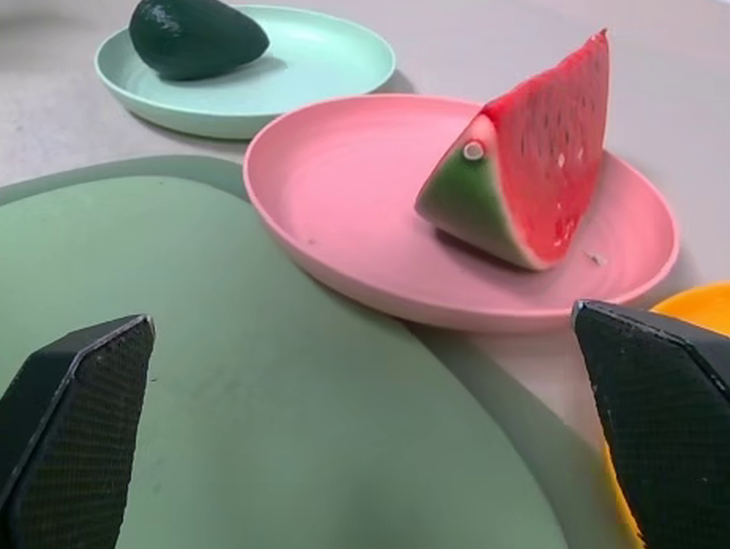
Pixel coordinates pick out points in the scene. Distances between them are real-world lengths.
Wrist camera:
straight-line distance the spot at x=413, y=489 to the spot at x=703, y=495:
12.5 centimeters
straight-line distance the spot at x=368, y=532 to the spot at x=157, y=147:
25.3 centimeters
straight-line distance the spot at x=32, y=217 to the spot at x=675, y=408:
27.7 centimeters
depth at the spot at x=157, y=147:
34.5 centimeters
